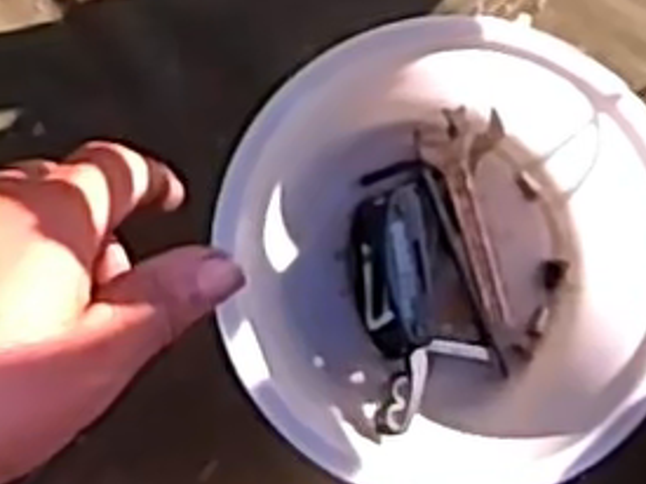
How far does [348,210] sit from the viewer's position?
2.693 feet

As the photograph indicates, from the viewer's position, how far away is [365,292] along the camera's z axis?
831mm

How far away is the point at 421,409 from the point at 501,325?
69 millimetres

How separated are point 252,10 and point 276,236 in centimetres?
13.2

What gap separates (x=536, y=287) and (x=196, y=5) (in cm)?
25.3

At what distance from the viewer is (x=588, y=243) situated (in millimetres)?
844

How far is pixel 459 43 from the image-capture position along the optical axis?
778 mm

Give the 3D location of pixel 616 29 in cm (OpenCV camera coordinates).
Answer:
(16.3, -11.9, 84.3)

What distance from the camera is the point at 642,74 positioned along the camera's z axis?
2.771 feet

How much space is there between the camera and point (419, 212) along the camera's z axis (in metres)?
0.827

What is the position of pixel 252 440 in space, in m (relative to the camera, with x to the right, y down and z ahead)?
(-0.040, 0.112, 0.820)

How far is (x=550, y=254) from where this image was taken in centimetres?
85.1

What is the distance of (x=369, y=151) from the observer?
0.816 meters

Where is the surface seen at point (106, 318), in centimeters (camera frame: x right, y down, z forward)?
(-6.0, 2.1, 40.3)

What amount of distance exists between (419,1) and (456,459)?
0.855ft

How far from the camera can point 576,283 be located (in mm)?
850

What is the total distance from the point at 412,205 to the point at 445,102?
0.060m

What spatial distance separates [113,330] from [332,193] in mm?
420
